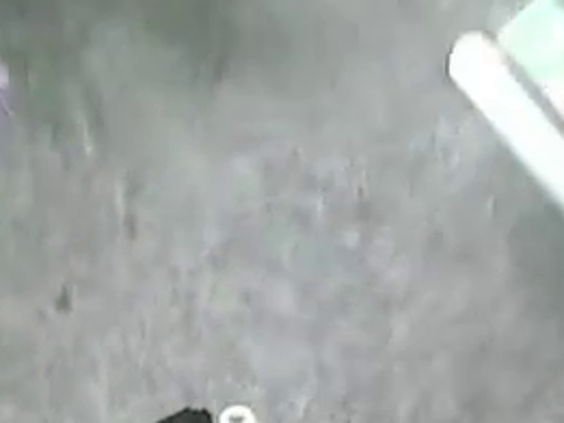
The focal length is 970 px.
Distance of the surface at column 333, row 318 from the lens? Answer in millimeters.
263 millimeters.
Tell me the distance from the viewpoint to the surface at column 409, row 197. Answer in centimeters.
26.2 centimeters, roughly.
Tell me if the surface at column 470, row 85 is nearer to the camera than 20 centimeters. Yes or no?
no
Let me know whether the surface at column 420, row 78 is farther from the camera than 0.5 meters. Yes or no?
no
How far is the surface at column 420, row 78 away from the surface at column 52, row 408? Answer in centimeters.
roughly 13.2 centimeters
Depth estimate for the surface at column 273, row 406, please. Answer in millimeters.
263 millimeters from the camera.
